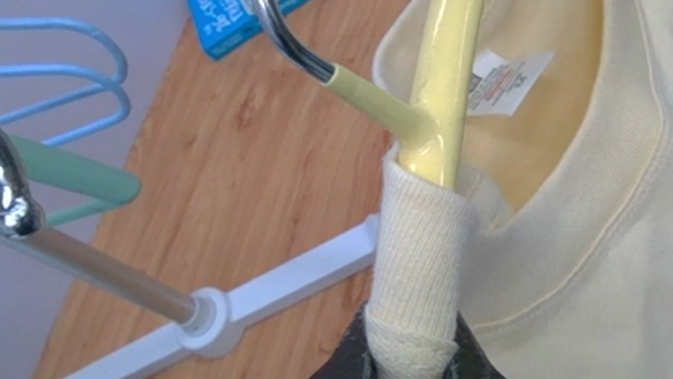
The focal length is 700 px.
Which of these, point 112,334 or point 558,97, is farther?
point 112,334

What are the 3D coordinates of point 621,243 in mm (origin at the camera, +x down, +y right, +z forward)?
(14, 75, 177)

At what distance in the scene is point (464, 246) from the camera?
11.1 centimetres

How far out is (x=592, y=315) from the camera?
0.17m

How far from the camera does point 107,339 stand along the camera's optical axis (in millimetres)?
694

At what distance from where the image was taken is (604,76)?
0.592ft

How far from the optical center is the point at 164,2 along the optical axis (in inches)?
33.88

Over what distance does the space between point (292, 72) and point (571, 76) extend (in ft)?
1.89

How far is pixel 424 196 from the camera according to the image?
0.353 ft

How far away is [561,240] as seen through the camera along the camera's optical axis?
0.545 feet

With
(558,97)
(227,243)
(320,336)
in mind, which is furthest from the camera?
(227,243)

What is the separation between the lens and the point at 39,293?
736 mm

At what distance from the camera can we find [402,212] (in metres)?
0.11

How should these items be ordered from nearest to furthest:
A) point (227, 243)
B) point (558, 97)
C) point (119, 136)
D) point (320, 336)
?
point (558, 97), point (320, 336), point (227, 243), point (119, 136)

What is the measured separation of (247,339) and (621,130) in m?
0.48

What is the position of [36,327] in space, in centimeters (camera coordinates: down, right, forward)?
(14.1, -29.9, 73.1)

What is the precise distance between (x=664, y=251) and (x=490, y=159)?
0.06m

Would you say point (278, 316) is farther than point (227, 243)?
No

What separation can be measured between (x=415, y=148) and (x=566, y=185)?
0.07 m

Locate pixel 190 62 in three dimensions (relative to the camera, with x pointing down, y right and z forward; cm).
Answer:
(-14.5, -16.4, 84.0)

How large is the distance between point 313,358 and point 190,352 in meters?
0.12

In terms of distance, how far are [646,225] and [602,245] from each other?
0.02 m

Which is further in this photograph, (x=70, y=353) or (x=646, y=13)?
(x=70, y=353)
